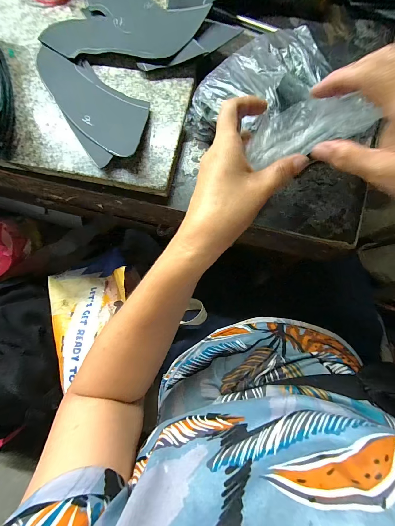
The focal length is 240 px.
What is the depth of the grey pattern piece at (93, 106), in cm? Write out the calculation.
Edges: (36, 63), (143, 133)
Real size ≈ 15.3 cm
Apparent size = √((143 − 36)² + (133 − 63)²) = 128 px
Depth = focal length × real size / apparent size = 240 × 15.3 / 128 = 28.7 cm
